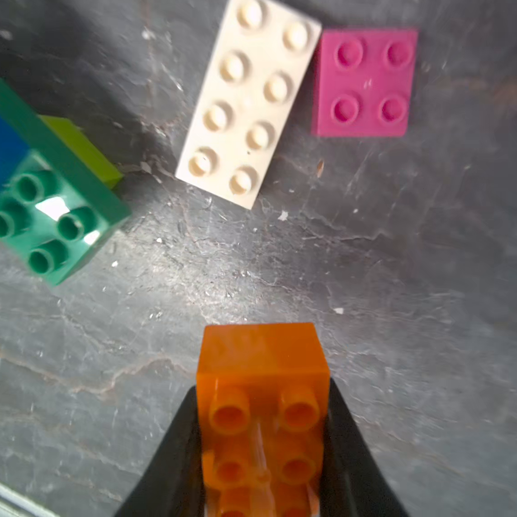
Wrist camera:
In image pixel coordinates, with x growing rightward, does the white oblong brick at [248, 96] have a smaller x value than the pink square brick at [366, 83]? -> yes
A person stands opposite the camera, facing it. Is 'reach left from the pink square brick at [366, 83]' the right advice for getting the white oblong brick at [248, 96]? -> no
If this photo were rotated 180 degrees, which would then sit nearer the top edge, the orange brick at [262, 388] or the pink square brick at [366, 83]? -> the orange brick
